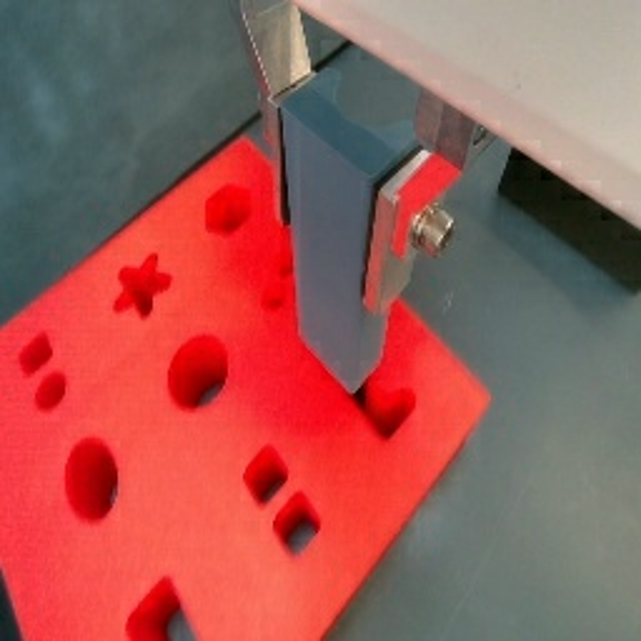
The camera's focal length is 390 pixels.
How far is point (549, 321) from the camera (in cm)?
28.6
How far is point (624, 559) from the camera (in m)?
0.224
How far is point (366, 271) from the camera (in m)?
0.134
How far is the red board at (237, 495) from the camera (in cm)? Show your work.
True span ≈ 23.3 cm
Opposite edges: (45, 295), (344, 605)
Span in the image = sqrt((344 - 45)^2 + (605 - 295)^2) = 431 px
Depth = focal length * true span / span in the image = 390 * 23.3 / 431 = 21.1 cm
